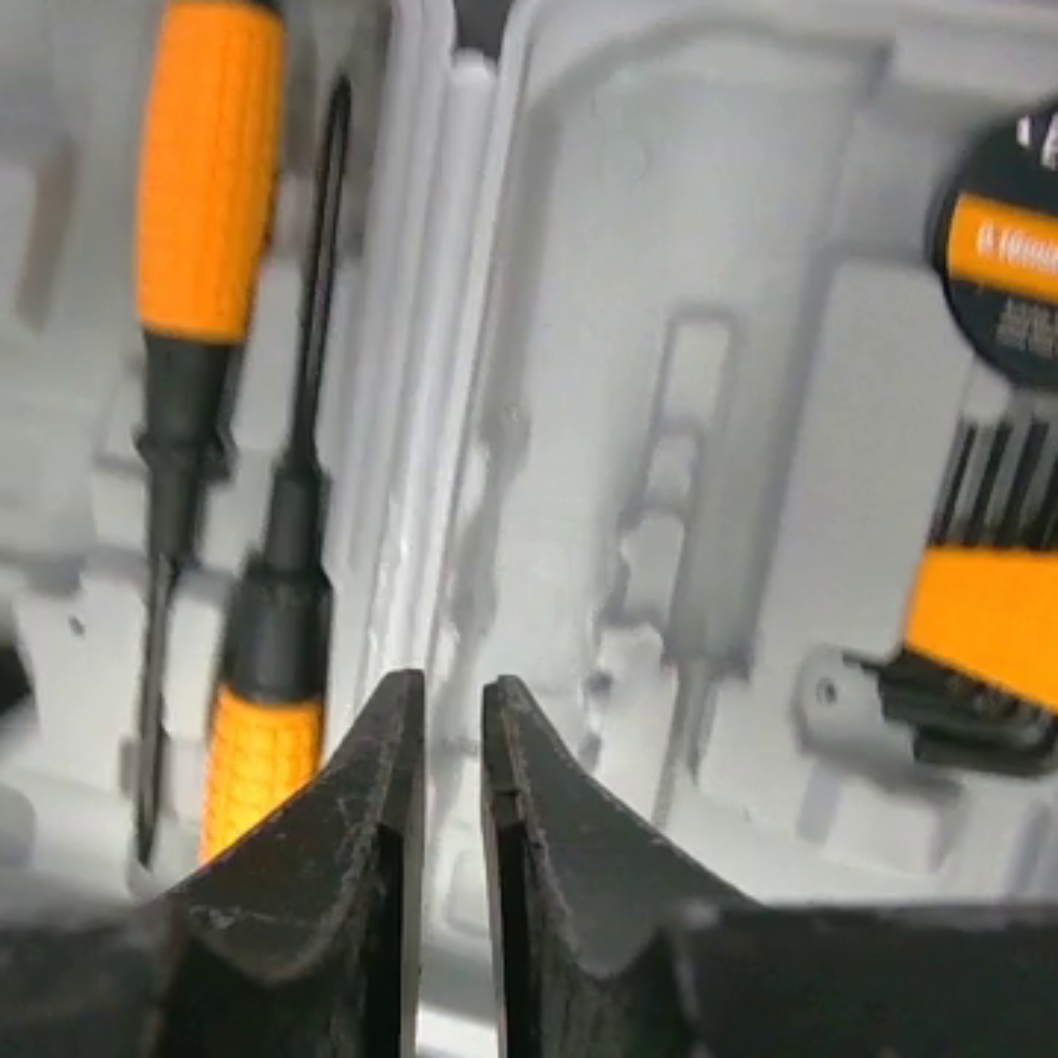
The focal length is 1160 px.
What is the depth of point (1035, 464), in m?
0.180
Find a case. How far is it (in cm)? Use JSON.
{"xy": [652, 369], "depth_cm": 19.7}
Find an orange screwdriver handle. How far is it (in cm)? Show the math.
Location: (213, 113)
Endpoints: (143, 154), (271, 172)
Size in pixels = sqrt((271 - 143)**2 + (172 - 154)**2) = 129 px
True size ~ 2.2 cm
Depth = focal length * true size / size in pixels = 1160 * 2.2 / 129 = 19.8 cm
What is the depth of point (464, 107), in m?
0.182
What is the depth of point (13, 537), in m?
0.238
